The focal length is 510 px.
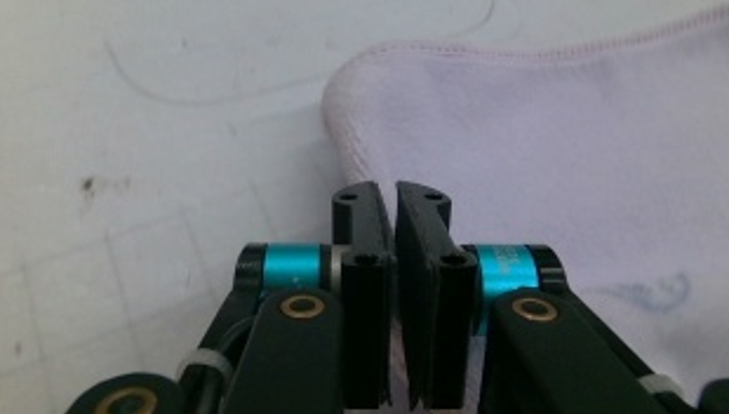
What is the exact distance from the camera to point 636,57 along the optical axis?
0.189m

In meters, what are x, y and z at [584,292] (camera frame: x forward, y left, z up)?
(0.127, -0.053, -0.021)

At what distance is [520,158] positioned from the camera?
15.7 cm

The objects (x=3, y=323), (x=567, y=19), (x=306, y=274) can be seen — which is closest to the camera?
(x=306, y=274)

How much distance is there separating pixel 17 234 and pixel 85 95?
0.047m

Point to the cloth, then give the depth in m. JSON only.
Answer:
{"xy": [600, 132], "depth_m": 0.170}

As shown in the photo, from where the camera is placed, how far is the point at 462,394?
8.2 centimetres

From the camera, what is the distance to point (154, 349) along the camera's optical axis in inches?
4.48

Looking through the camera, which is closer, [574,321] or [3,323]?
[574,321]

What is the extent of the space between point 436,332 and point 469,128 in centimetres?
9.1

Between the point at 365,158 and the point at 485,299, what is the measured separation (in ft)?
0.182

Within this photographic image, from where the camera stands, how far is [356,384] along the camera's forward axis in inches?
3.20

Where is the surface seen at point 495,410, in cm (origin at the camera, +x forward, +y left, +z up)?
(7.4, -1.8, -2.9)

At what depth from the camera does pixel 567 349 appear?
0.210 feet

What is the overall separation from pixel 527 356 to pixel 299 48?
0.447 ft

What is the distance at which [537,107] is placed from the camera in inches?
6.68

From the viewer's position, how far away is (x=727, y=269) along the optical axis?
0.142m

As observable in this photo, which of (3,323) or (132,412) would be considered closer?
(132,412)
